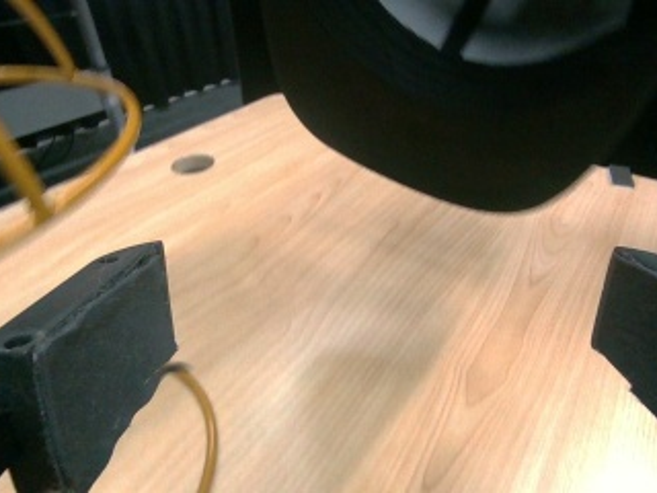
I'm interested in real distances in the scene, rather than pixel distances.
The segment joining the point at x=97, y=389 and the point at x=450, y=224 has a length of 378mm.
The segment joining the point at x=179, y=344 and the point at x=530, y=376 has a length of 231mm.
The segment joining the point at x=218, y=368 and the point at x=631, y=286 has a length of 256mm.
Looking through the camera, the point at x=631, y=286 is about 79mm away.
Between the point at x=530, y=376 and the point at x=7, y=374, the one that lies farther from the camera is the point at x=530, y=376.
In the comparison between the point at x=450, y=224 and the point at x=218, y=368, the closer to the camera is the point at x=218, y=368.
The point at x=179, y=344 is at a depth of 308mm.
